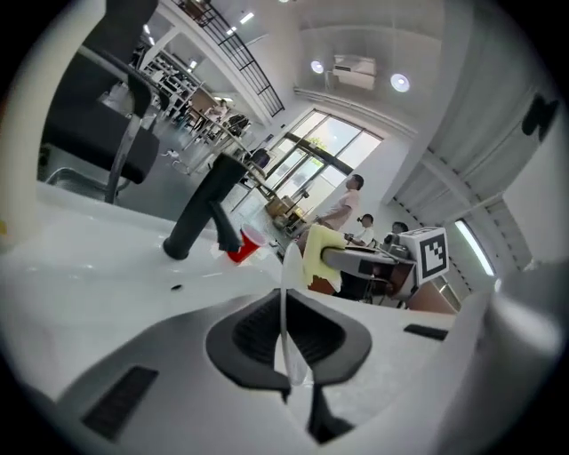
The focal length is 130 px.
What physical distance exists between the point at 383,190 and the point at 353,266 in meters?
4.054

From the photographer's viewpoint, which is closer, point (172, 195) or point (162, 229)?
point (162, 229)

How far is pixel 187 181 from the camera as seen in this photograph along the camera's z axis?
4.438 ft

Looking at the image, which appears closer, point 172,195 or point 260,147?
point 172,195

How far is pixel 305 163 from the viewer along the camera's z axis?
15.165ft

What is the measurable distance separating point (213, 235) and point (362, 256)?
0.993 ft

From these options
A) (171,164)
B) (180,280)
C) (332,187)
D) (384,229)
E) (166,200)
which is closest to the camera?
(180,280)

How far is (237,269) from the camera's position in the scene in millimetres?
295

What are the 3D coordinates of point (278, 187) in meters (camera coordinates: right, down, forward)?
(-0.132, -1.415, 4.899)

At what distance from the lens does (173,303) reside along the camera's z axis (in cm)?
16.8

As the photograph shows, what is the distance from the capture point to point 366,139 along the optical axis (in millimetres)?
3768

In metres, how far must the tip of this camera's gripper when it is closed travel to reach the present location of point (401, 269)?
0.165

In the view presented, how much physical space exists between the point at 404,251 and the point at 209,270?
1.061ft

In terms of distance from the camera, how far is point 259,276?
353mm

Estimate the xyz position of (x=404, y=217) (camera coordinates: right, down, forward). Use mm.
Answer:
(3159, -197, 2778)

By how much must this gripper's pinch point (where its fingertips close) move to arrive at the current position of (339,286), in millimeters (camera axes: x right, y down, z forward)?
(92, 55, 102)

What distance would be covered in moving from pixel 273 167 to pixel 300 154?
117.1 cm

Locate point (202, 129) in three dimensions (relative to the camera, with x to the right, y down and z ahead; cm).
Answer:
(-142.2, -170.5, 188.0)

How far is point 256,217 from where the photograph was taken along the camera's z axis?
2552 millimetres

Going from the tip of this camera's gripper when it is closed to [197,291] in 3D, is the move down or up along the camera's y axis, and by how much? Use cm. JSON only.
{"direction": "down", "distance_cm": 7.0}

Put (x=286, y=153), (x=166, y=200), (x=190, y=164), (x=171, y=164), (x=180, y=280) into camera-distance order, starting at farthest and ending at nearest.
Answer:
(x=286, y=153)
(x=190, y=164)
(x=171, y=164)
(x=166, y=200)
(x=180, y=280)

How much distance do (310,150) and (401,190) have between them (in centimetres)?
335.9

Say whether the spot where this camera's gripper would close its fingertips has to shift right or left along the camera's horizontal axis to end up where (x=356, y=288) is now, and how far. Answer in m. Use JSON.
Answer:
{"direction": "right", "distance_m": 0.123}

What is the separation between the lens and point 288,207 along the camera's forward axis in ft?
12.263

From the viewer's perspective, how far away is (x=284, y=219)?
10.597 feet

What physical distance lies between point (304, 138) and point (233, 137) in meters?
4.366

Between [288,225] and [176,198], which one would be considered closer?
[176,198]
